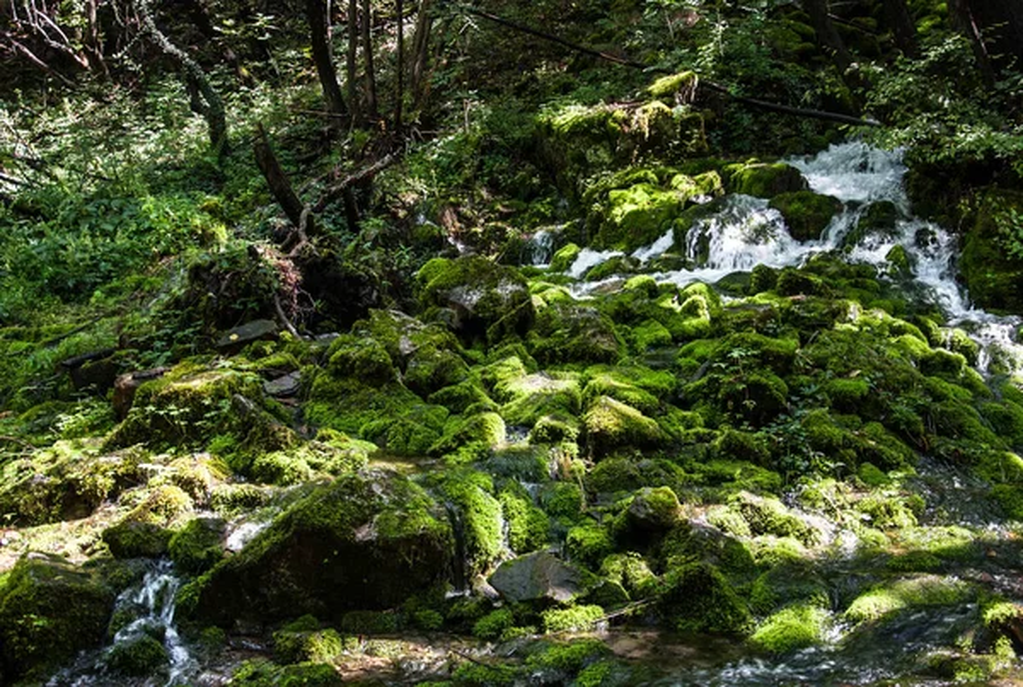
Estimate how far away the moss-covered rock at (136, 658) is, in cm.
457.4
